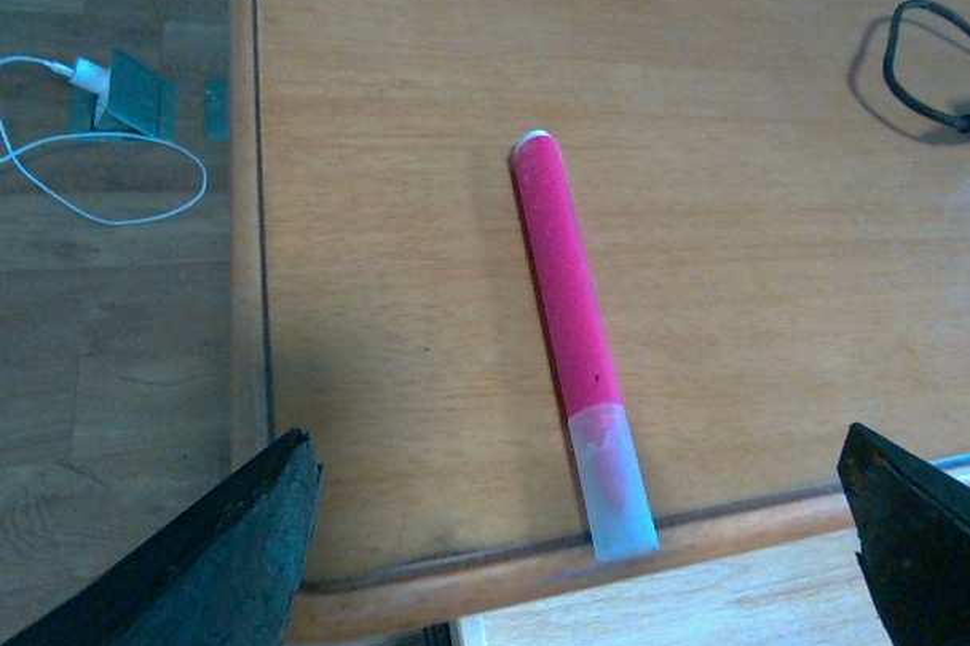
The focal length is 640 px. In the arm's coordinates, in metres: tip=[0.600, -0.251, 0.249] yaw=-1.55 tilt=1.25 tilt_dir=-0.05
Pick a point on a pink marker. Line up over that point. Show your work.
Pink marker: at (565, 305)
Going straight down, the gripper lands at: (490, 581)
Error right in the picture ~ 0.013 m
Error up in the picture ~ 0.068 m
Picture right, in the arm's axes = (cos(yaw), sin(yaw)) = (cos(-1.55), sin(-1.55)) = (0.021, -1.000)
Picture up, in the arm's axes = (-sin(yaw), cos(yaw)) = (1.000, 0.021)
Move = error right * picture right + error up * picture up = 0.013 * (0.021, -1.000) + 0.068 * (1.000, 0.021) = (0.068, -0.012) m
Target = tip + move = (0.600, -0.251) + (0.068, -0.012) = (0.668, -0.263) m
Length of the move = sqrt(0.068**2 + (-0.012)**2) = 0.069 m
Lined up to begin with (within 0.02 m)? 0.069 >= 0.02, so no
